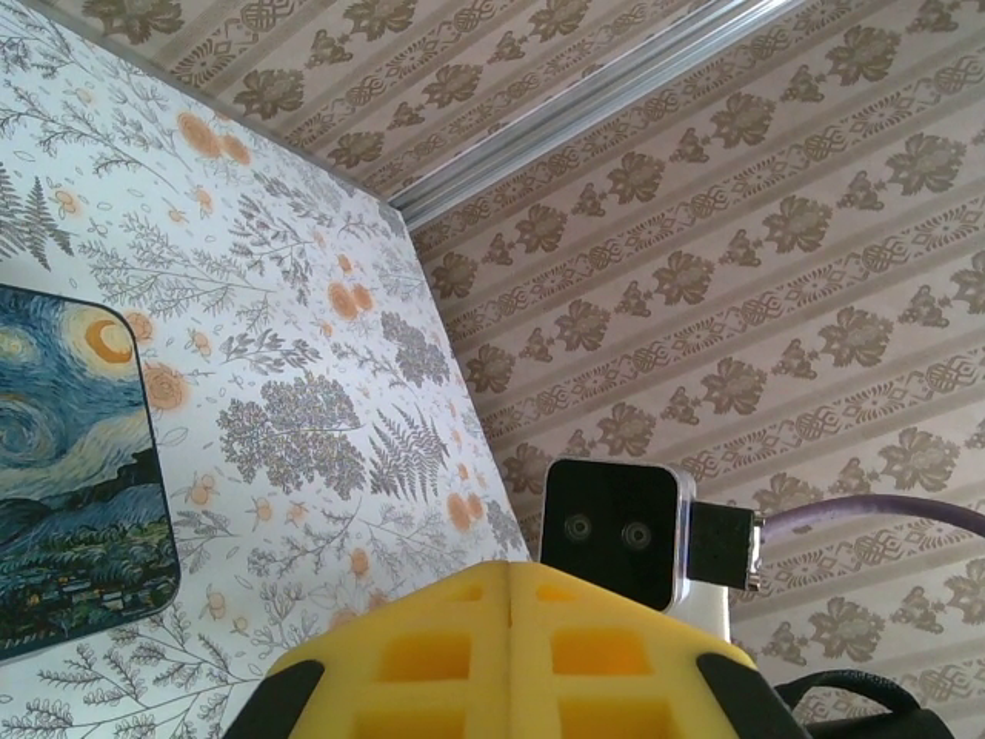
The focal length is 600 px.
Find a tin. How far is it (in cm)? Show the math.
Position in the image: (70, 464)
Edges: (90, 302), (90, 635)
Size in pixels = 635 - 302 = 333 px
Real size ≈ 12.9 cm
Depth = focal length × real size / size in pixels = 600 × 12.9 / 333 = 23.2 cm
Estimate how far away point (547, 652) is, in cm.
6.7
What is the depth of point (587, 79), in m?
0.74
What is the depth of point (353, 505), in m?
0.46
